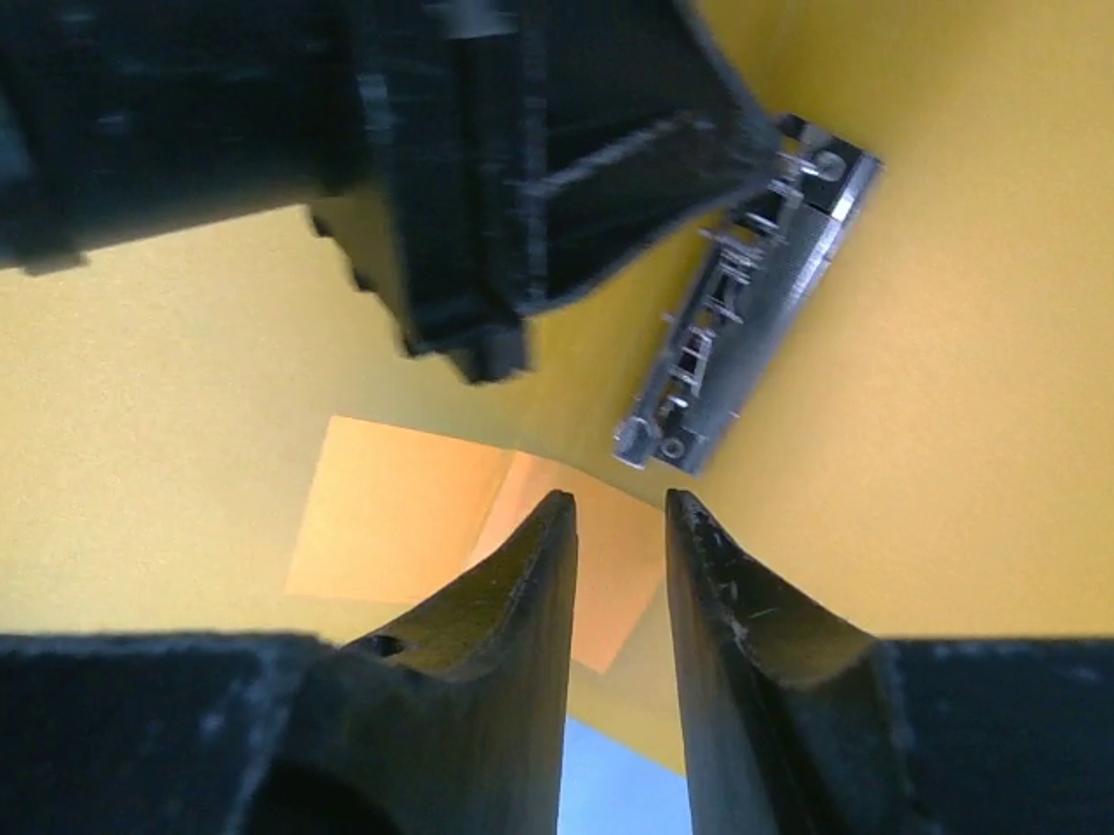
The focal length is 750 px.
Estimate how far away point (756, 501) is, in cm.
22.0
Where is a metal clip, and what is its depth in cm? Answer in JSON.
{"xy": [777, 235], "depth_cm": 18.3}
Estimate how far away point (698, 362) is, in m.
0.201
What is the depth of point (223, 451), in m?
0.250
